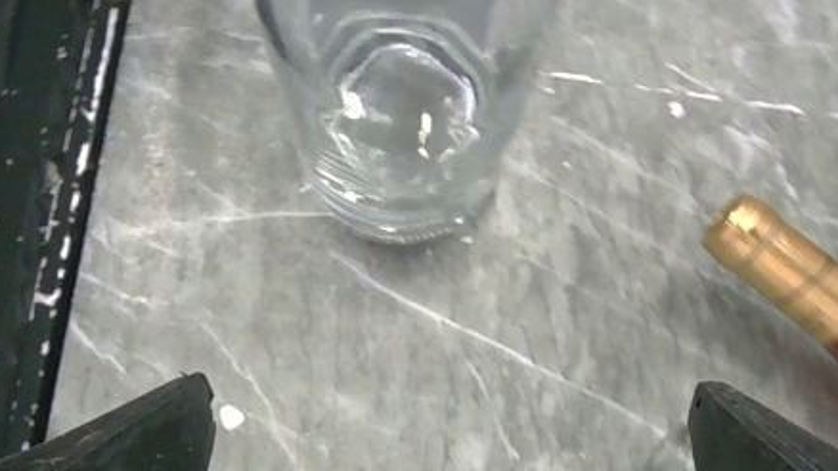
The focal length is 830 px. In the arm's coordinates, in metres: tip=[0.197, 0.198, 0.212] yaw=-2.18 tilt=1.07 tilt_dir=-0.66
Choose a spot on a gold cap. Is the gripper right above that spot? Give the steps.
Gold cap: at (819, 293)
Spot straight below the gripper: (415, 438)
Error right in the picture ≈ 0.151 m
Error up in the picture ≈ 0.053 m
Picture right, in the arm's axes = (cos(yaw), sin(yaw)) = (cos(-2.18), sin(-2.18)) = (-0.572, -0.820)
Picture up, in the arm's axes = (-sin(yaw), cos(yaw)) = (0.820, -0.572)
Move = error right × picture right + error up × picture up = 0.151 × (-0.572, -0.820) + 0.053 × (0.820, -0.572) = (-0.043, -0.154) m
Goal = tip + move = (0.197, 0.198) + (-0.043, -0.154) = (0.154, 0.044) m
Distance to move = √((-0.043)² + (-0.154)²) = 0.160 m
Lined up (within 0.02 m)? 0.160 ≥ 0.02, so no
